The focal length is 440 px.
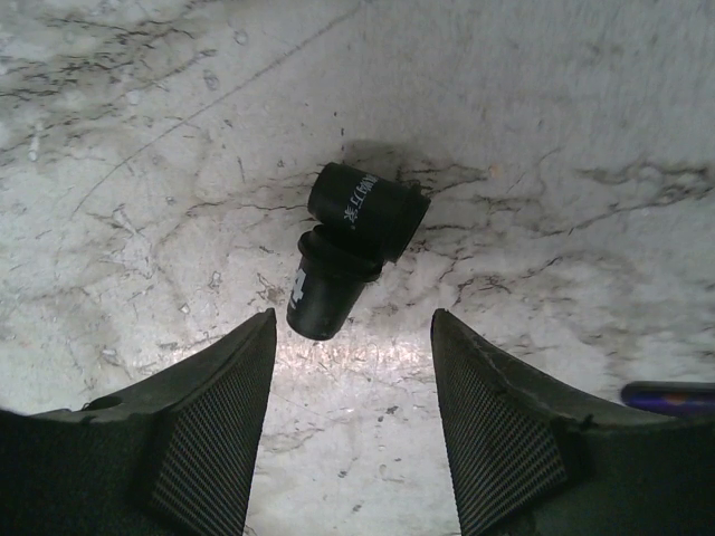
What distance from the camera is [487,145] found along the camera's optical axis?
189 mm

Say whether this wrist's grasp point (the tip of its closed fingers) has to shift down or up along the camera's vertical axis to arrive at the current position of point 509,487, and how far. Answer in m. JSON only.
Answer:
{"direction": "down", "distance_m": 0.018}

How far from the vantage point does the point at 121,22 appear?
0.186 metres

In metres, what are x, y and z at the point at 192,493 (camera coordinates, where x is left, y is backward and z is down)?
(0.030, -0.077, 0.040)

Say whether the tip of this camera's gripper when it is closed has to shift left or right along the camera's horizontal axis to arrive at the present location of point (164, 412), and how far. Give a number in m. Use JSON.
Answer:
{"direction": "left", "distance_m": 0.025}

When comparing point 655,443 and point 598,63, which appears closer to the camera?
point 655,443

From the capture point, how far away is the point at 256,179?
0.652ft

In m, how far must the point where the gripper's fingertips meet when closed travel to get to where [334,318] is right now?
0.035

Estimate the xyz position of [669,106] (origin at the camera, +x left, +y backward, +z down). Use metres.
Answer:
(-0.129, -0.180, -0.068)

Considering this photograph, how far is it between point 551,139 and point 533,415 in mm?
154

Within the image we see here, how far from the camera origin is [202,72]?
0.620ft

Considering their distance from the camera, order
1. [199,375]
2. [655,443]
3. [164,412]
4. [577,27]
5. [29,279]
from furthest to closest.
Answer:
1. [29,279]
2. [577,27]
3. [199,375]
4. [164,412]
5. [655,443]

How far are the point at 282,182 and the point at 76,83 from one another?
3.97 inches

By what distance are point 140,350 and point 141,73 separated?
13.2 centimetres

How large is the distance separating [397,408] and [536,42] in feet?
0.581

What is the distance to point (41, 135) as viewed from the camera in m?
0.199

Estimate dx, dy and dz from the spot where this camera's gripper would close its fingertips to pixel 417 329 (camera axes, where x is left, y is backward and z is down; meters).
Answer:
(-0.033, -0.062, 0.011)

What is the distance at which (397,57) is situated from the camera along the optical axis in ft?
0.601

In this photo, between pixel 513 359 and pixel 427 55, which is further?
pixel 427 55

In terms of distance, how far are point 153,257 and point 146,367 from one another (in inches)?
2.33

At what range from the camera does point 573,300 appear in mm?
205

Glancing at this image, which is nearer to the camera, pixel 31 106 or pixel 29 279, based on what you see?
pixel 31 106

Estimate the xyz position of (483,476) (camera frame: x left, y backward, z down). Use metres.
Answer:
(-0.024, -0.086, 0.041)

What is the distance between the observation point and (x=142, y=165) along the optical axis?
0.200 metres

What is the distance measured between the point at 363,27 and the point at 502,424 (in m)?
0.167

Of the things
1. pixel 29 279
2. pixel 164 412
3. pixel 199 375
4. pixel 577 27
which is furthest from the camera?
pixel 29 279

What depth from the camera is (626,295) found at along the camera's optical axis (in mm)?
206
